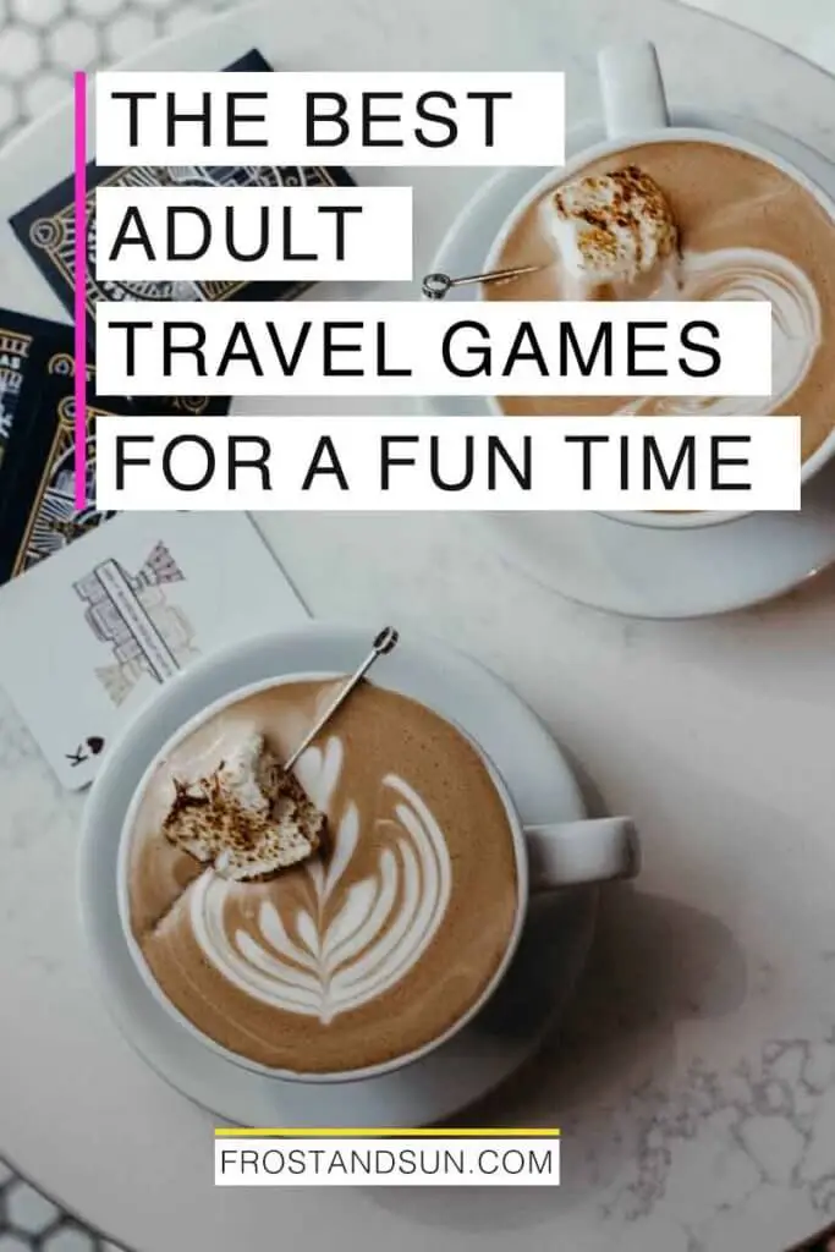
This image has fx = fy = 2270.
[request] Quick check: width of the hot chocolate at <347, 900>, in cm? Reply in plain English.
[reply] That'd be about 9.4 centimetres.
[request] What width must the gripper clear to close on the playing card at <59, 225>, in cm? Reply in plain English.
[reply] 6.7 centimetres wide.
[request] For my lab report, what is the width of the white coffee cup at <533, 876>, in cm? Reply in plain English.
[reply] Around 9.4 centimetres across.
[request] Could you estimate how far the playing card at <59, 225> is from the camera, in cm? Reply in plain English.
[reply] Depth: 62.7 centimetres.
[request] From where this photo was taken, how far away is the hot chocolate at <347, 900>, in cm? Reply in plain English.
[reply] Roughly 54.8 centimetres from the viewpoint.
